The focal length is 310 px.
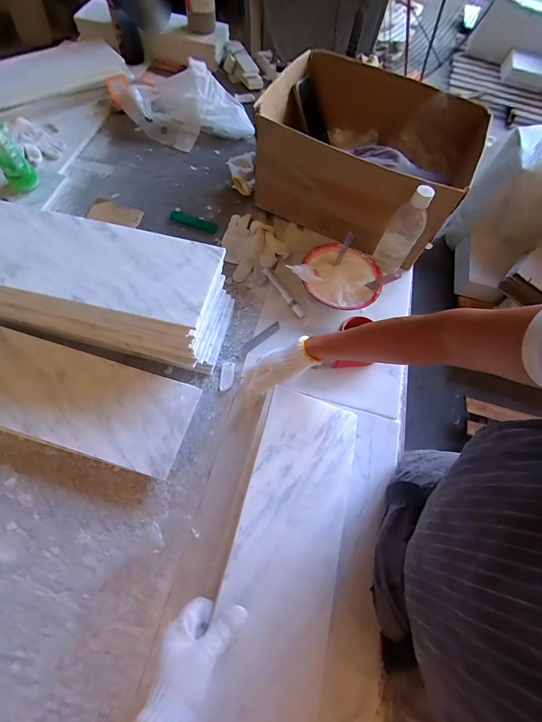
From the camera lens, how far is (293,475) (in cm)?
44.1

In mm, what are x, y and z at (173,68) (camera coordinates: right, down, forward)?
(-318, -961, 1004)

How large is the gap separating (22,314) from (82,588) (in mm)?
443

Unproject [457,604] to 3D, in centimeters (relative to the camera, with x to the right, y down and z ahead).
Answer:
(12.8, 16.6, 20.9)

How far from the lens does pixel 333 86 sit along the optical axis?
2.366ft

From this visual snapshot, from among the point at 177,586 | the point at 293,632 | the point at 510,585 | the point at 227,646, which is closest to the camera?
the point at 510,585

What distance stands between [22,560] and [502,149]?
1.99 meters

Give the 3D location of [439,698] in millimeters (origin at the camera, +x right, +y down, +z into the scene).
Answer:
(115, 231, 210)

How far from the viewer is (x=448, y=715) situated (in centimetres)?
20.0

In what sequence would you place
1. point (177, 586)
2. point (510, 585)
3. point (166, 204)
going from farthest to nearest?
point (166, 204) > point (177, 586) > point (510, 585)

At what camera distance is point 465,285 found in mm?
1440

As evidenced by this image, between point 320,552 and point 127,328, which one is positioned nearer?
point 320,552

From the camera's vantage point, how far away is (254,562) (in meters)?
0.39

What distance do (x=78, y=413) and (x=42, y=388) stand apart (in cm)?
8.1

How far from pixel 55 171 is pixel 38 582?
2.924 feet

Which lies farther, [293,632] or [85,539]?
[85,539]

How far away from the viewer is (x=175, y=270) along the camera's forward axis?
469mm

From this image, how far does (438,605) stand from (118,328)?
1.649 ft

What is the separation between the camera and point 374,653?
0.44 meters

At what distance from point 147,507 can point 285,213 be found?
672 millimetres

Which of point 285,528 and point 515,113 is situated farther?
point 515,113

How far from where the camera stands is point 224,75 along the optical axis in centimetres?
103.1

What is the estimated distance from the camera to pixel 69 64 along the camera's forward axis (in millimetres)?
870
